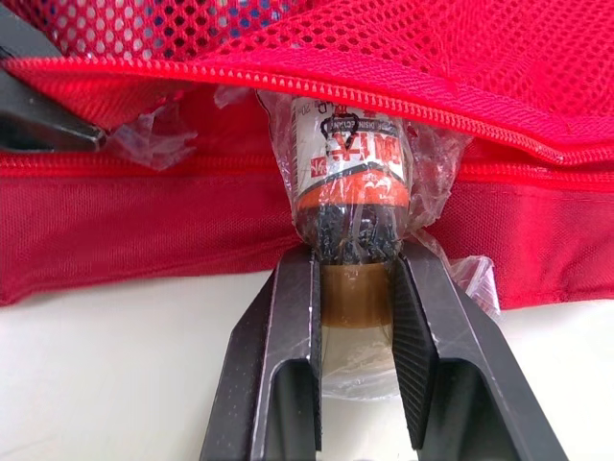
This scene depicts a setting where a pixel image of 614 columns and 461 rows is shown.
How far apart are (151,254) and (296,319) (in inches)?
2.32

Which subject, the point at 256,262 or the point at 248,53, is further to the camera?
the point at 256,262

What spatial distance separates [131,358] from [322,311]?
0.181 feet

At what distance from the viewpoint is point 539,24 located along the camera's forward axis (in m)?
0.133

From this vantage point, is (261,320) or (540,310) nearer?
(261,320)

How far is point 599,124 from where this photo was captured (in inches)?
4.58

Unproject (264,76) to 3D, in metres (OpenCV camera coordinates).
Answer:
(-0.009, -0.030, 0.074)

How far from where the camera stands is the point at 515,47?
0.414 feet

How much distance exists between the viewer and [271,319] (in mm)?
64

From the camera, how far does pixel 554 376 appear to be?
113mm

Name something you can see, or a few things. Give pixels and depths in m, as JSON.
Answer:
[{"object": "little wrapped bottle", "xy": [351, 164], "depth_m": 0.078}]

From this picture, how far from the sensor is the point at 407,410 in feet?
0.236

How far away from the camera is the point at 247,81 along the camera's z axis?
0.072 meters

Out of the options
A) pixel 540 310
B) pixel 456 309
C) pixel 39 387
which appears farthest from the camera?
pixel 540 310

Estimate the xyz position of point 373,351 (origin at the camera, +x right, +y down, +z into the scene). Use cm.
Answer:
(1.5, 2.8, 8.6)

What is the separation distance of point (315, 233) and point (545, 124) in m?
0.078

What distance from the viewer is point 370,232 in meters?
0.077

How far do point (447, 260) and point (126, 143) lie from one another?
9.3 centimetres
